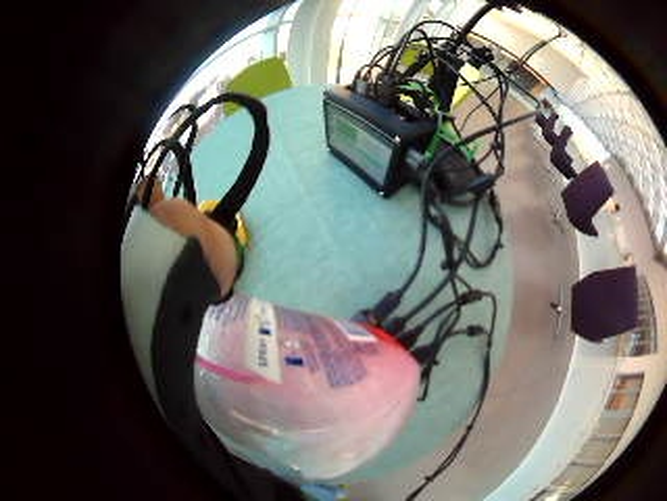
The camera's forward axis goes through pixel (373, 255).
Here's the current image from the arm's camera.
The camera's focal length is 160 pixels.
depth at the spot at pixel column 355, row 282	175 millimeters.
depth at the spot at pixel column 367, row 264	182 millimeters.
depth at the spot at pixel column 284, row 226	184 millimeters.
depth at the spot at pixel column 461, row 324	172 millimeters.
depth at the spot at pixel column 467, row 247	117 millimeters.
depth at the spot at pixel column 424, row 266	187 millimeters.
